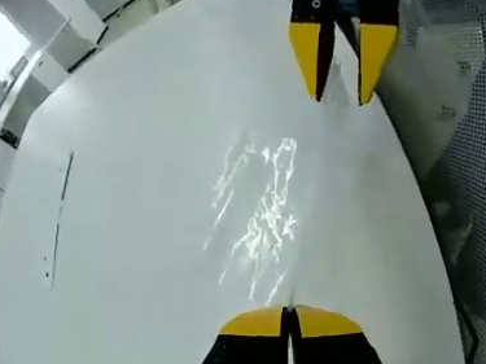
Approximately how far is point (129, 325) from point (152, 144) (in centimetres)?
25.7

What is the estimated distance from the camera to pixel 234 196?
0.975ft

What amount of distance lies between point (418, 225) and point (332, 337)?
0.178m

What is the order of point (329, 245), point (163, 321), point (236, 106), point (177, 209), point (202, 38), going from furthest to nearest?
point (202, 38) → point (236, 106) → point (177, 209) → point (163, 321) → point (329, 245)

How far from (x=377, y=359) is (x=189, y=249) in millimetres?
253

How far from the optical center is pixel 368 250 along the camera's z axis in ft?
0.705

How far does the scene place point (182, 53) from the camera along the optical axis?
48.6cm

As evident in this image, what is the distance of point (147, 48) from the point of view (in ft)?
1.903

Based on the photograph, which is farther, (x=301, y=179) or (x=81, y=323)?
(x=81, y=323)

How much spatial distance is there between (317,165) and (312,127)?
0.157 ft

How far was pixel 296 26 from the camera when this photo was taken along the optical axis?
0.144 metres

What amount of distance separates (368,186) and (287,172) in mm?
85

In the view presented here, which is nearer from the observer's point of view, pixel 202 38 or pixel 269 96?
pixel 269 96

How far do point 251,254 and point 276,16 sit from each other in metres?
0.399

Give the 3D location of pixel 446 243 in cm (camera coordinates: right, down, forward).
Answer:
(18.1, 5.7, 19.4)

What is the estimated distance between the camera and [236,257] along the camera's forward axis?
0.266 metres

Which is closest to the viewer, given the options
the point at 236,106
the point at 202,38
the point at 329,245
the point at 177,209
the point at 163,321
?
the point at 329,245

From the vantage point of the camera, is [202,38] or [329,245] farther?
[202,38]

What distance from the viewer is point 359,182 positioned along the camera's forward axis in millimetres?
244

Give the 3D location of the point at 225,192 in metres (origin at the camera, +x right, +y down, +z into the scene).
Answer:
(-0.020, 0.011, 0.304)

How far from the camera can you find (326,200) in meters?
0.251

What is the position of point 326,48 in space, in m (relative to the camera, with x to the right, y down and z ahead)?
(0.047, -0.080, 0.145)

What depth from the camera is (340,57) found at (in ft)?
1.047
